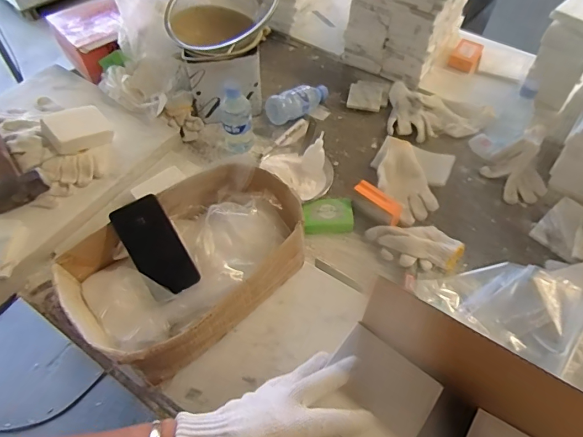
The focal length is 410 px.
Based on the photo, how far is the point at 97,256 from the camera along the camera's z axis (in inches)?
25.84

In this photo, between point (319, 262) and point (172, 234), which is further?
point (319, 262)

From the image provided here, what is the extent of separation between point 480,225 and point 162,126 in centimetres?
66.3

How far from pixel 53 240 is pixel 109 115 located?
0.288 meters

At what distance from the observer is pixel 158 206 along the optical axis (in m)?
0.666

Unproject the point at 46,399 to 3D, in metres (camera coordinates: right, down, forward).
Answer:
(-0.783, 0.580, 1.324)

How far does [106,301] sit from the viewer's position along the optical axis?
25.25 inches

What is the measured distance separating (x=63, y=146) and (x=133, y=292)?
326 mm

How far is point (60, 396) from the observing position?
133.5cm

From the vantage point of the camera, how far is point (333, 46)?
1.198 m

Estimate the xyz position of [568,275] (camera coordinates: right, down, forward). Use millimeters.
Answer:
(450, 93, 674)

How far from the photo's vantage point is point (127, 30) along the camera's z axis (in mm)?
878

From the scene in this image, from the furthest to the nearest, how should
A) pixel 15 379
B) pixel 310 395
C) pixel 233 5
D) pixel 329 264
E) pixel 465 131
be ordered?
pixel 15 379, pixel 233 5, pixel 465 131, pixel 329 264, pixel 310 395

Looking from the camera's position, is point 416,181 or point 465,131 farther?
point 465,131

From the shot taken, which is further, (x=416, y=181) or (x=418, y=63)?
(x=418, y=63)

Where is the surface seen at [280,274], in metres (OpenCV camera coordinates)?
(-0.018, 0.091, 0.669)

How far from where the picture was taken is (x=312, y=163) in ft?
2.652

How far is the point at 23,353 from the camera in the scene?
1386 mm

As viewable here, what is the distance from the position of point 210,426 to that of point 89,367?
121.2 centimetres

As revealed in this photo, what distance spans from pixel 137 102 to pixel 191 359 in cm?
53.9

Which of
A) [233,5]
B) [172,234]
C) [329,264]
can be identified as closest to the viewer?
[172,234]

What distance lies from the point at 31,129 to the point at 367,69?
0.744 m

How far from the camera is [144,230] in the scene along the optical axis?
25.82 inches
